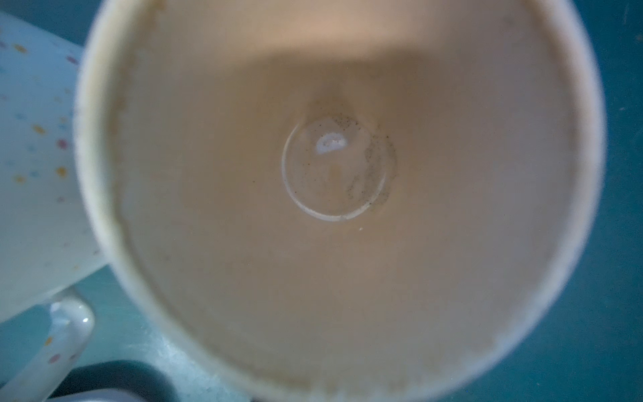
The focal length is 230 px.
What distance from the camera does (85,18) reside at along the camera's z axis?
0.408 feet

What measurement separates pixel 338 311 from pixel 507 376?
0.180 m

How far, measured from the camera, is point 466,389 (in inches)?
6.18

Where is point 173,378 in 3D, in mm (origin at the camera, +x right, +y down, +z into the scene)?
(-100, 122, 152)

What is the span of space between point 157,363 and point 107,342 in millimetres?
35

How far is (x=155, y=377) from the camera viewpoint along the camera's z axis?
0.496 ft

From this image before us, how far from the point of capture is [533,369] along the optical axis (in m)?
0.156

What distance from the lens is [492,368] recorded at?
156 millimetres

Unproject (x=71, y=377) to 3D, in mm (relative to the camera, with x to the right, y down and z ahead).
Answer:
(-166, 119, 150)

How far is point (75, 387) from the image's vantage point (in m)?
0.151

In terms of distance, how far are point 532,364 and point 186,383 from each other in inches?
9.33

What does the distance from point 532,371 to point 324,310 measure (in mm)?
193

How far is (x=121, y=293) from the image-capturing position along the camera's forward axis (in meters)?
0.144

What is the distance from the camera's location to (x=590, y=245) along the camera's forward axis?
146 millimetres

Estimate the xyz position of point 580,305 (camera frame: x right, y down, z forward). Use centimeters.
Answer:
(17.2, 7.6, 15.1)

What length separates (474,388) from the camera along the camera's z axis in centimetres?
15.7

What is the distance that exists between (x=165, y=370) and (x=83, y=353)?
0.175ft
